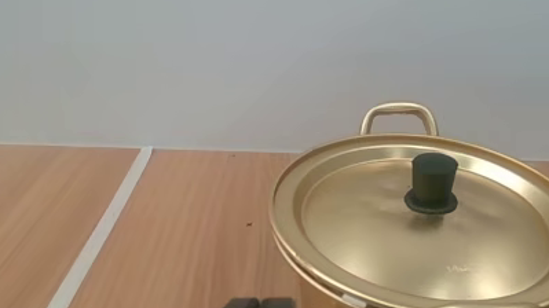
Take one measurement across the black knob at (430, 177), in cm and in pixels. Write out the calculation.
True span ≈ 3.1 cm
Edge pixels: (430, 153), (430, 213)
Span in the image = 213 − 153 = 60 px
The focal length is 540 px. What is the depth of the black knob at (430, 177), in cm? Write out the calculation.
Depth = focal length × true span ÷ span in the image = 540 × 3.1 ÷ 60 = 27.9 cm
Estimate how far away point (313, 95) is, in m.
0.469
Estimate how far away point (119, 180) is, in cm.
44.3
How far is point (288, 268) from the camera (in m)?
0.355
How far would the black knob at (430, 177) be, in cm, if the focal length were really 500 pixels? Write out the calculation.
Depth = focal length × true span ÷ span in the image = 500 × 3.1 ÷ 60 = 25.8 cm
